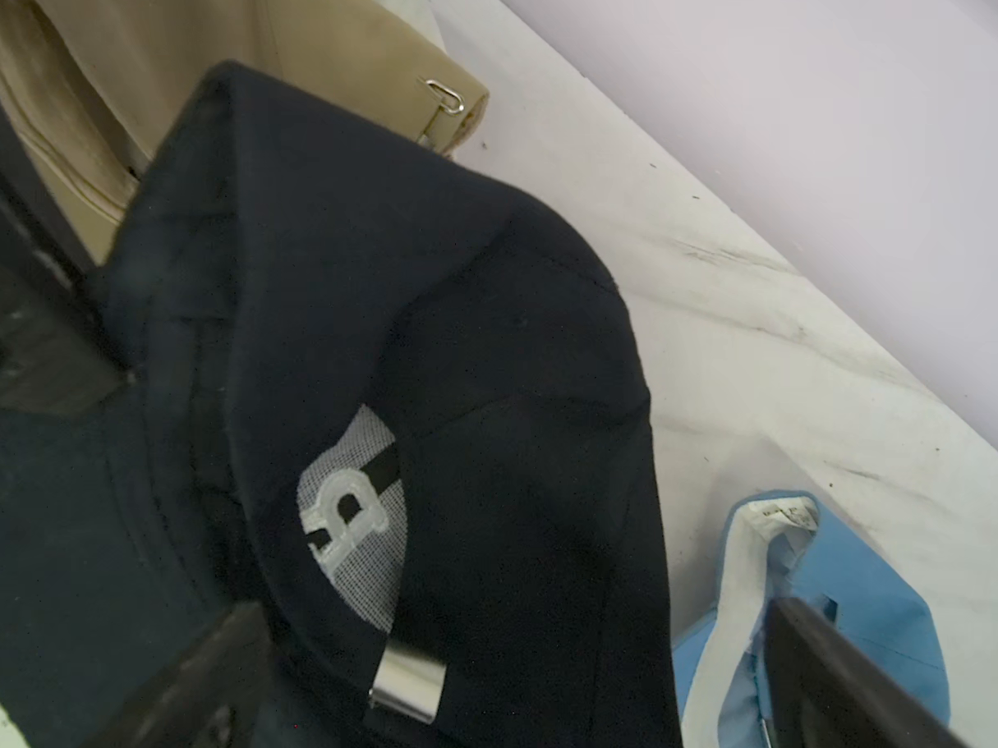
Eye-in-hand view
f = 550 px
- fingertip approach distance the light blue cap near 871,628: 15.1 cm.
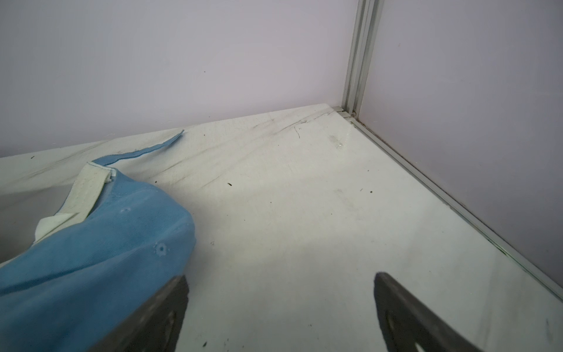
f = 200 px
- fingertip approach distance the blue cap near 91,243: 4.0 cm.
